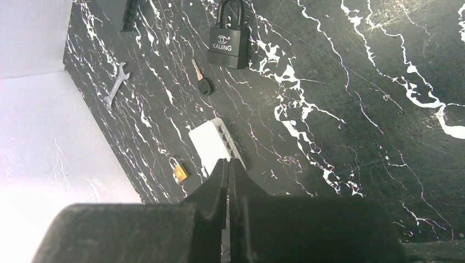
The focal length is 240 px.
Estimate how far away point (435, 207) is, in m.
0.24
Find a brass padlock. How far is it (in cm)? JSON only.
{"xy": [180, 175], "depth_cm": 50.6}
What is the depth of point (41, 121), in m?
0.69
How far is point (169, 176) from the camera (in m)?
0.56
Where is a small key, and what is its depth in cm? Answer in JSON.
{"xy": [204, 84], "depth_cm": 38.2}
